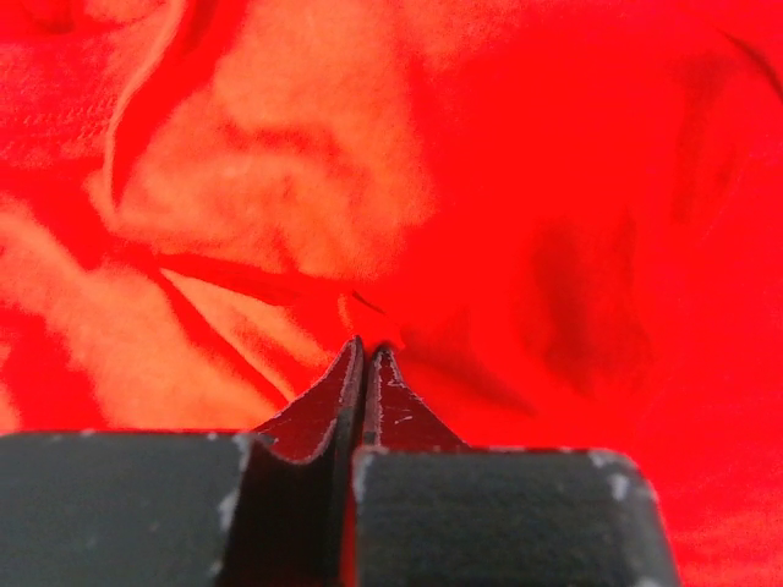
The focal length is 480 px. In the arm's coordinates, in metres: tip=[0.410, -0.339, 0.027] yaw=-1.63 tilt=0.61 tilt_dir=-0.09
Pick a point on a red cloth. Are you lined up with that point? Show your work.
Red cloth: at (520, 192)
Spot straight below the gripper: (371, 345)
Error right in the picture ≈ 0.043 m
Error up in the picture ≈ 0.049 m
Picture right, in the arm's axes = (cos(yaw), sin(yaw)) = (cos(-1.63), sin(-1.63)) = (-0.059, -0.998)
Picture up, in the arm's axes = (-sin(yaw), cos(yaw)) = (0.998, -0.059)
Move = error right × picture right + error up × picture up = 0.043 × (-0.059, -0.998) + 0.049 × (0.998, -0.059) = (0.046, -0.046) m
New position = tip + move = (0.410, -0.339) + (0.046, -0.046) = (0.456, -0.385) m
Distance to move = √(0.046² + (-0.046)²) = 0.065 m
Lined up (within 0.02 m)? 0.065 ≥ 0.02, so no
